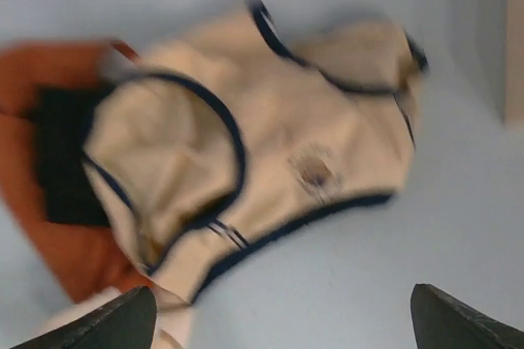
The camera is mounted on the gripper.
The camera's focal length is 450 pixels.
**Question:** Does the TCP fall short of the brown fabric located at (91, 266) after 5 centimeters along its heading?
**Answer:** yes

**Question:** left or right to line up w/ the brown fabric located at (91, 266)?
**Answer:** left

